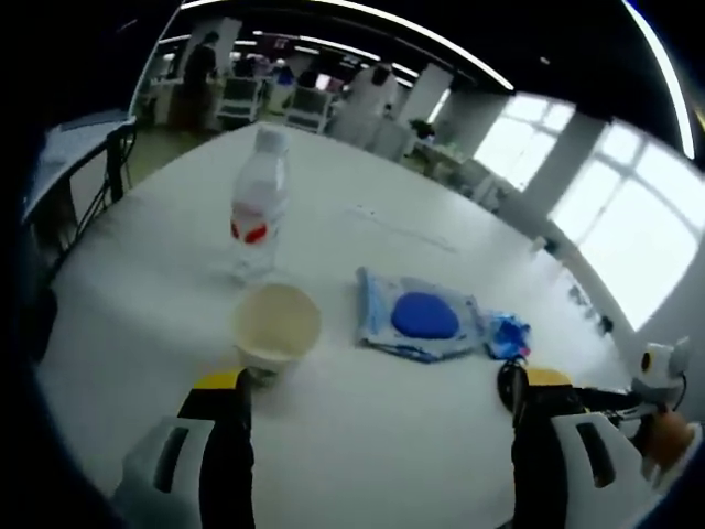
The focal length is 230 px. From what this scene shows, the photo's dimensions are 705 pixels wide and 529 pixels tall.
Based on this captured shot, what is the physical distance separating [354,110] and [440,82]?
4829mm

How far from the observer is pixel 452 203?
89.7 cm

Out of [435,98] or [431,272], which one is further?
[435,98]

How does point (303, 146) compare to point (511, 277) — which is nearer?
point (511, 277)

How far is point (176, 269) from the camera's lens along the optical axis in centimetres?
20.9

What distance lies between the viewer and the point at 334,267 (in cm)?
33.8

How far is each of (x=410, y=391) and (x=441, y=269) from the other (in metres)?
0.282

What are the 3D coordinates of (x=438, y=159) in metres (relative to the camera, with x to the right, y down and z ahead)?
(0.944, -1.693, 3.165)

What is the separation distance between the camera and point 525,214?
8.496 feet

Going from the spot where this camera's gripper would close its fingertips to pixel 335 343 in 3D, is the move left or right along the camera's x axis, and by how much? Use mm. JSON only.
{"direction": "left", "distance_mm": 43}

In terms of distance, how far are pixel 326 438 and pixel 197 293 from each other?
20.5cm

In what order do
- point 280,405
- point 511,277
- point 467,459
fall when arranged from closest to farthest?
point 280,405 → point 467,459 → point 511,277

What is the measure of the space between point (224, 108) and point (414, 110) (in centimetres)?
429.2

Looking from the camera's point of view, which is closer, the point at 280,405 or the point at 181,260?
the point at 280,405

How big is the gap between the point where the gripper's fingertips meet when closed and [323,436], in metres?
0.119

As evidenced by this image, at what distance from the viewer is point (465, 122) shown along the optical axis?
4252mm

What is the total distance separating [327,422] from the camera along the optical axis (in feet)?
0.599

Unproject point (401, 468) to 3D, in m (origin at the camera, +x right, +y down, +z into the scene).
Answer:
(0.025, 0.195, 0.170)

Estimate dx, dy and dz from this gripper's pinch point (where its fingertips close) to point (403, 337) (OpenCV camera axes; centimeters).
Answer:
(3.7, 3.3, 16.3)

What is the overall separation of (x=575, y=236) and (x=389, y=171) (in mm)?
2359

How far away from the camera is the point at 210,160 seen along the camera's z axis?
15.87 inches

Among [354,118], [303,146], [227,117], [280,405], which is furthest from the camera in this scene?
[227,117]

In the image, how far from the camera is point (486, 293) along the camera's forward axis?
482 mm

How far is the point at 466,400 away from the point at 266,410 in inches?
9.57

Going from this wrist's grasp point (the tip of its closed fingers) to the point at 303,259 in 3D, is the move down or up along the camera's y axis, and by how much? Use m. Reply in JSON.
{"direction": "up", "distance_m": 0.068}

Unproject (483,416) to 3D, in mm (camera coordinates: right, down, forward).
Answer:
(145, 196, 250)

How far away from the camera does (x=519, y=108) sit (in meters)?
2.762
